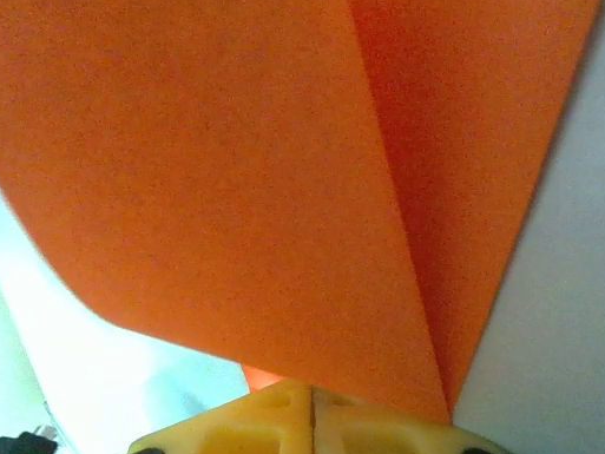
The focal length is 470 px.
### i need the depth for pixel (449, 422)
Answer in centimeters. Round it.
Roughly 7 centimeters from the viewpoint.

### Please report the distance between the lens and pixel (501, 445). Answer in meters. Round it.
The camera is 0.06 meters from pixel (501, 445).

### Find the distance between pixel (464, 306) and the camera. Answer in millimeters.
Estimated at 65 millimeters.

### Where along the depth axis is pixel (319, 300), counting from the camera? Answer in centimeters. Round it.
Depth: 8 centimeters.

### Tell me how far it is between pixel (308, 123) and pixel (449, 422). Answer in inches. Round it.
Somewhere around 2 inches.

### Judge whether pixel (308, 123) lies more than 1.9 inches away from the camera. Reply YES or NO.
YES

